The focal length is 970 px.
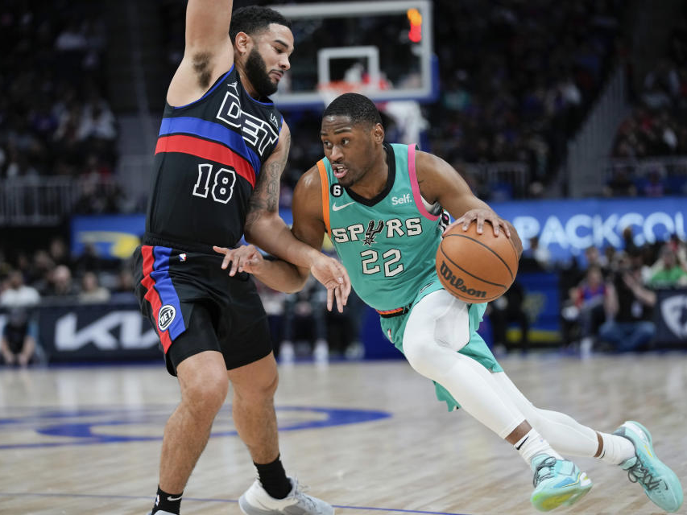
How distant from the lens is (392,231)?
14.5ft

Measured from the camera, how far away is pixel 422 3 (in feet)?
50.4

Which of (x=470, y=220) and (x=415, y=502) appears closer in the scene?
(x=470, y=220)

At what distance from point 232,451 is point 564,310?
30.7 ft

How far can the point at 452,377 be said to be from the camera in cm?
405

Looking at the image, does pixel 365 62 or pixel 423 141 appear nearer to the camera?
pixel 365 62

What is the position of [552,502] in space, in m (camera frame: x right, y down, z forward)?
(0.82, 0.96, 3.80)

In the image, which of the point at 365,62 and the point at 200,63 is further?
the point at 365,62

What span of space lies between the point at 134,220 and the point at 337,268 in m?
14.8

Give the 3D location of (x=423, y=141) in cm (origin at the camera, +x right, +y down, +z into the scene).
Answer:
(157, -229, 1915)

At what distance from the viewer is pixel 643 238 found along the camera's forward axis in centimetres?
1644

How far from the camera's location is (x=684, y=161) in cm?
1713

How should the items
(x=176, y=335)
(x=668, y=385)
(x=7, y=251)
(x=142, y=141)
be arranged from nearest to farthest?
(x=176, y=335), (x=668, y=385), (x=7, y=251), (x=142, y=141)

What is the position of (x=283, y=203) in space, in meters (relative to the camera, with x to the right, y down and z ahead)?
(-1.12, -1.01, 18.34)

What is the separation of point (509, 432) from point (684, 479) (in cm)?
162

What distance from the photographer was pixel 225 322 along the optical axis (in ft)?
14.0

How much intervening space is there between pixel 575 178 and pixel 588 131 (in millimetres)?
1756

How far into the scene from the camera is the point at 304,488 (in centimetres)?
483

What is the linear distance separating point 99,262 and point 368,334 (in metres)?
5.53

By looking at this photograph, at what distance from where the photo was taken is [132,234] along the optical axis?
18.4 metres

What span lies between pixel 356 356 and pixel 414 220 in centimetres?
1125

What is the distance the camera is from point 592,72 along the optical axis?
2138 centimetres

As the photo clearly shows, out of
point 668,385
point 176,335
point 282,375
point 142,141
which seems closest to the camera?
point 176,335
